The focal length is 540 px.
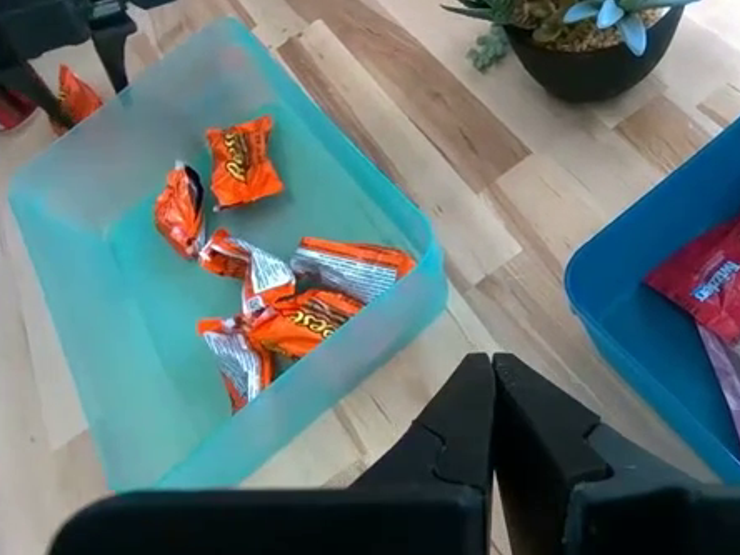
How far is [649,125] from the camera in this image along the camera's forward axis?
0.30 m

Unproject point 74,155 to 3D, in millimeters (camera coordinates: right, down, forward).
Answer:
(-196, -81, 392)

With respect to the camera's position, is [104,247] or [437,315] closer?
[437,315]

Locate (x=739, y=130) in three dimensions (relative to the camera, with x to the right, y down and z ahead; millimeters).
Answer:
(160, -64, 215)

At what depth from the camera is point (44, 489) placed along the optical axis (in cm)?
35.6

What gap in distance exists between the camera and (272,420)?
27.3 cm

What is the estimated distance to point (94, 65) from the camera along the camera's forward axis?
0.54 metres

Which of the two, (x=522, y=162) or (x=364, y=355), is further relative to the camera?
(x=522, y=162)

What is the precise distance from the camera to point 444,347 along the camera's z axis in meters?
0.29

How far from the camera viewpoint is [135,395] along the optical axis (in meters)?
0.32

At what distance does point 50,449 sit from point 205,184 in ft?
0.65

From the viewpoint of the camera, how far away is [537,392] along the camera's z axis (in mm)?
82

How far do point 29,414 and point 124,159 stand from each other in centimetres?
18.2

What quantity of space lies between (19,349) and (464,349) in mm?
322

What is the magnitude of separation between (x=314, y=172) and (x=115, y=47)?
18.0cm

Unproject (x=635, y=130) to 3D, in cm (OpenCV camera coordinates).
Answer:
(15.7, -8.7, 30.1)

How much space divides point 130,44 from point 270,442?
0.42 metres

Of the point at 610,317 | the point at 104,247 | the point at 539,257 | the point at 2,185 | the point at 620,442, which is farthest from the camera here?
the point at 2,185

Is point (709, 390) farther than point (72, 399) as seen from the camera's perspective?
No

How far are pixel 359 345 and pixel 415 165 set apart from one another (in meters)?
0.14

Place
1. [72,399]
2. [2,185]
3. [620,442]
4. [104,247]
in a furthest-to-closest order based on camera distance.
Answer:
1. [2,185]
2. [104,247]
3. [72,399]
4. [620,442]

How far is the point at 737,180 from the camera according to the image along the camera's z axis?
243 millimetres

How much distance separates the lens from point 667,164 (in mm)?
285
